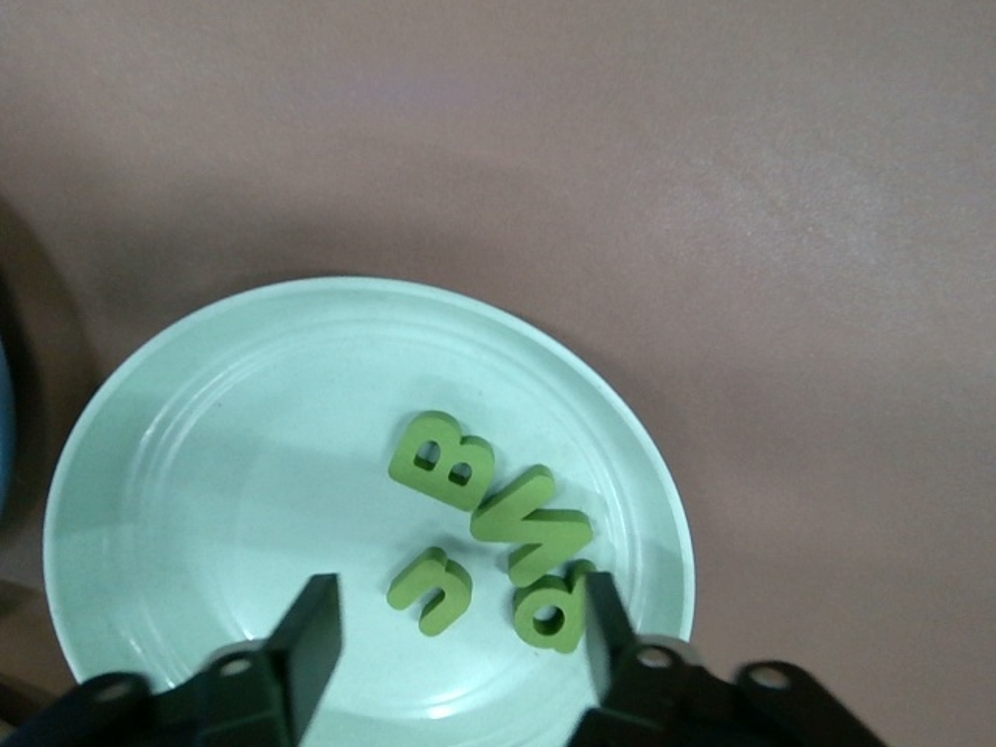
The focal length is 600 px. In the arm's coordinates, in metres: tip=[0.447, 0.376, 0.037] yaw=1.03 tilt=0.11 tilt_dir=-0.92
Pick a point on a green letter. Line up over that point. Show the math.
Green letter: pixel (447, 466)
Going straight down, the gripper lands at: (471, 538)
Gap right in the picture ≈ -0.007 m
Gap up in the picture ≈ 0.025 m
Picture right, in the arm's axes = (cos(yaw), sin(yaw)) = (cos(1.03), sin(1.03)) = (0.515, 0.857)
Picture up, in the arm's axes = (-sin(yaw), cos(yaw)) = (-0.857, 0.515)
Move = gap right * picture right + gap up * picture up = -0.007 * (0.515, 0.857) + 0.025 * (-0.857, 0.515) = (-0.025, 0.007) m
Target = tip + move = (0.447, 0.376) + (-0.025, 0.007) = (0.422, 0.383) m
Distance to move = sqrt((-0.025)^2 + 0.007^2) = 0.026 m
Lined up to begin with (within 0.02 m)? 0.026 >= 0.02, so no
